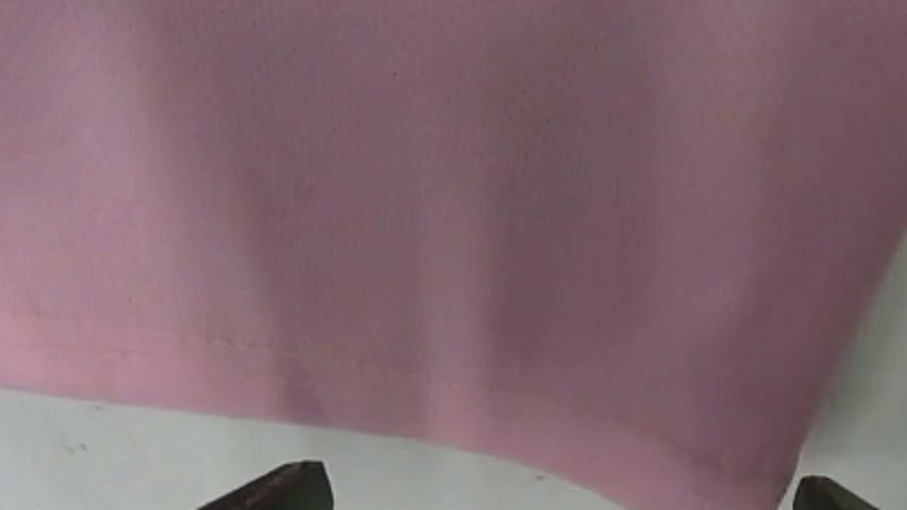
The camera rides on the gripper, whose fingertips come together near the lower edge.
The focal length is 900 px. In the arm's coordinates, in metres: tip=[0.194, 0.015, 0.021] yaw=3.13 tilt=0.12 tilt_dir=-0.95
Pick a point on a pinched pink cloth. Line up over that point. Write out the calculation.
Pinched pink cloth: pixel (517, 145)
Going straight down, the gripper lands at: (564, 438)
Error right in the image ~ -0.005 m
Error up in the image ~ 0.057 m
Image right, in the arm's axes = (cos(yaw), sin(yaw)) = (cos(3.13), sin(3.13)) = (-1.000, 0.012)
Image up, in the arm's axes = (-sin(yaw), cos(yaw)) = (-0.012, -1.000)
Move = error right * image right + error up * image up = -0.005 * (-1.000, 0.012) + 0.057 * (-0.012, -1.000) = (0.004, -0.057) m
Target = tip + move = (0.194, 0.015) + (0.004, -0.057) = (0.198, -0.042) m
Length of the move = sqrt(0.004**2 + (-0.057)**2) = 0.057 m
Lined up before the move (within 0.02 m)? 0.057 >= 0.02, so no
